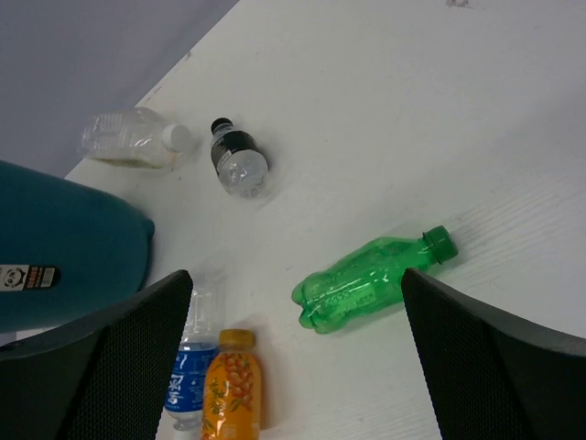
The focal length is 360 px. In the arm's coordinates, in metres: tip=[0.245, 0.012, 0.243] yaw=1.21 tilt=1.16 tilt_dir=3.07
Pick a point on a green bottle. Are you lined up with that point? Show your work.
Green bottle: at (361, 284)
Going straight down, the gripper lands at: (433, 285)
Gap right in the picture ≈ -0.049 m
Gap up in the picture ≈ 0.000 m
Picture right, in the arm's axes = (cos(yaw), sin(yaw)) = (cos(1.21), sin(1.21)) = (0.353, 0.936)
Picture up, in the arm's axes = (-sin(yaw), cos(yaw)) = (-0.936, 0.353)
Move = gap right * picture right + gap up * picture up = -0.049 * (0.353, 0.936) + 0.000 * (-0.936, 0.353) = (-0.017, -0.046) m
New position = tip + move = (0.245, 0.012) + (-0.017, -0.046) = (0.228, -0.034) m
Length of the move = sqrt((-0.017)^2 + (-0.046)^2) = 0.049 m
Lined up (within 0.02 m)? 0.049 >= 0.02, so no
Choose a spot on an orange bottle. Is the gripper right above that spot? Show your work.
Orange bottle: at (233, 378)
Going straight down, the gripper lands at: (433, 285)
Gap right in the picture ≈ -0.200 m
Gap up in the picture ≈ -0.097 m
Picture right, in the arm's axes = (cos(yaw), sin(yaw)) = (cos(1.21), sin(1.21)) = (0.353, 0.936)
Picture up, in the arm's axes = (-sin(yaw), cos(yaw)) = (-0.936, 0.353)
Move = gap right * picture right + gap up * picture up = -0.200 * (0.353, 0.936) + (-0.097) * (-0.936, 0.353) = (0.020, -0.221) m
New position = tip + move = (0.245, 0.012) + (0.020, -0.221) = (0.265, -0.209) m
Length of the move = sqrt(0.020^2 + (-0.221)^2) = 0.222 m
Lined up (within 0.02 m)? 0.222 >= 0.02, so no
